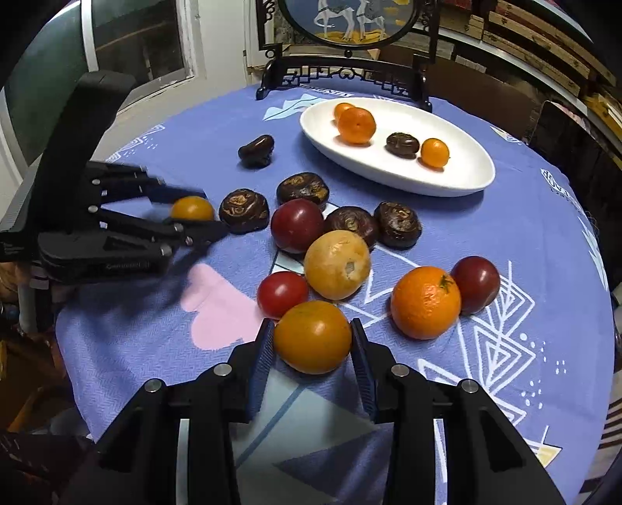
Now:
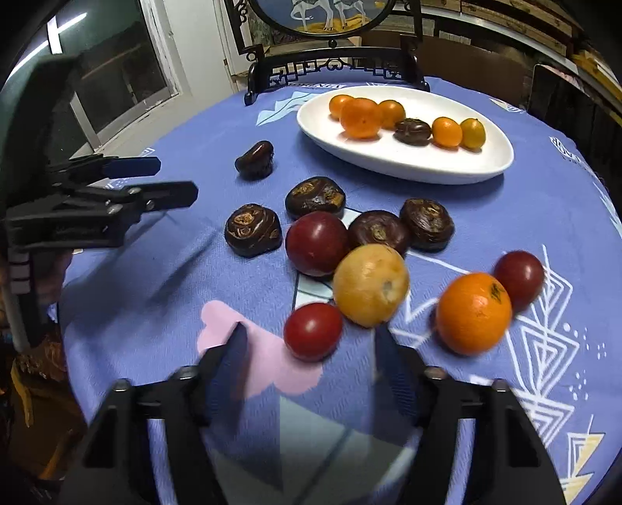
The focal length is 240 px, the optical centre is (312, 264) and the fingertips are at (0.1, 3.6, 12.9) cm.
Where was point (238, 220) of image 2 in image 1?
[232, 200]
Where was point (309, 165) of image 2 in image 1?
[304, 162]
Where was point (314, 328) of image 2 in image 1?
[282, 293]
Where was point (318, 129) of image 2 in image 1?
[317, 131]
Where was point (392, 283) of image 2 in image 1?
[354, 264]
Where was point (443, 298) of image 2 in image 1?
[398, 285]
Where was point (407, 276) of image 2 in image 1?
[369, 261]
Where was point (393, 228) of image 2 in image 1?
[364, 222]
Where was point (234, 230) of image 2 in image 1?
[229, 208]
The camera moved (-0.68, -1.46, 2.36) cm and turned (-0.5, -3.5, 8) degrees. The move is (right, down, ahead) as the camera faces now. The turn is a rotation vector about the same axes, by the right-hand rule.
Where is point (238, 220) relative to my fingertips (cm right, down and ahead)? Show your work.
In image 1: (232, 200)
Lens distortion: too large to triangulate
Depth by eye ~ 16.3 cm
Right of the camera ~ -5.3 cm
Down from the camera ~ -3.1 cm
Offset = (right, down, depth) - fingertips = (-5.3, -3.1, 16.3) - (0.1, 3.6, 12.9) = (-5.4, -6.7, 3.4) cm
Is that point where the fingertips would close? no
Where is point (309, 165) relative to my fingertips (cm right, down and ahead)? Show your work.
In image 1: (304, 162)
Lens distortion: small
With the camera's turn undone = (304, 162) rotated by (0.5, 3.5, -8) degrees = (304, 161)
Parallax in x = 304 - 309 = -5 px, too small to triangulate
Depth by eye ~ 22.6 cm
Right of the camera ~ -0.3 cm
Down from the camera ~ -9.9 cm
Offset = (right, down, depth) - fingertips = (-0.3, -9.9, 22.6) - (0.1, 3.6, 12.9) = (-0.4, -13.5, 9.7) cm
Is that point where the fingertips would close? no
